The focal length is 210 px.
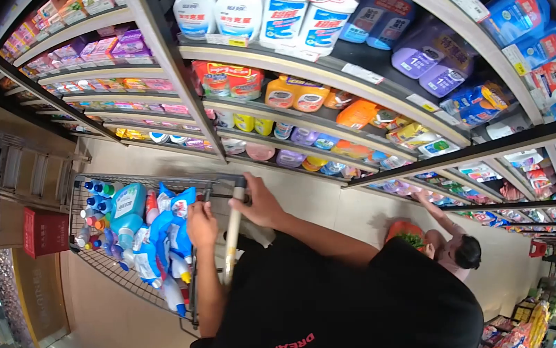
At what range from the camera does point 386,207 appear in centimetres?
171.6

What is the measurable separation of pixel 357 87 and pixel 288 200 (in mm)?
1275

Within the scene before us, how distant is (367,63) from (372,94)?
86mm

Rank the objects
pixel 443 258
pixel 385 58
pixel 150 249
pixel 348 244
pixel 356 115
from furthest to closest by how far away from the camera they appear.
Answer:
pixel 443 258 → pixel 356 115 → pixel 150 249 → pixel 385 58 → pixel 348 244

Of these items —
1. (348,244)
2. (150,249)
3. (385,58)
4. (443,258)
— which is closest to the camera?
(348,244)

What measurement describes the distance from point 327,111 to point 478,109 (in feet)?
1.726

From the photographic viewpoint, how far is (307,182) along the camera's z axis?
1.558 m

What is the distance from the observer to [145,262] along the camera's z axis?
54.7 cm

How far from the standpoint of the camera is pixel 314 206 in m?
1.602

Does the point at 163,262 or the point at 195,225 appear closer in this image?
the point at 195,225

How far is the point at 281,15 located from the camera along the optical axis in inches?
12.62

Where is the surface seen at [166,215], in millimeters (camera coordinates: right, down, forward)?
(-356, 125, 606)

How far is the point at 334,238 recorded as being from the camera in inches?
17.56

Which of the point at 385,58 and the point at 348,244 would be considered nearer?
the point at 348,244

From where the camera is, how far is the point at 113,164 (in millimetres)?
1454

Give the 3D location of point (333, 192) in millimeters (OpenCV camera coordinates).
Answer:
(412, 133, 1551)

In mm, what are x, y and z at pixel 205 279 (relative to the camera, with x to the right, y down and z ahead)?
(-172, 242, 435)

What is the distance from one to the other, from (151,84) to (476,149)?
123.5 cm

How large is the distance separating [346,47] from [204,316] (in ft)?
2.372

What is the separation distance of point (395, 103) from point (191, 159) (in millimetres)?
1403

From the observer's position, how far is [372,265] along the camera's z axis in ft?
1.187

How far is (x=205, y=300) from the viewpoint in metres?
0.397

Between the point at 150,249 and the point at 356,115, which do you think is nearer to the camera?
the point at 150,249
